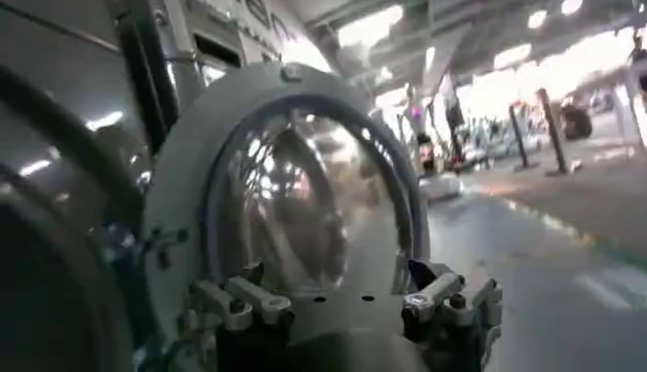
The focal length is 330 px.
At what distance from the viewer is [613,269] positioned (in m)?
1.364

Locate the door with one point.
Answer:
[293, 191]

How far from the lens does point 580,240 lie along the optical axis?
174.0cm
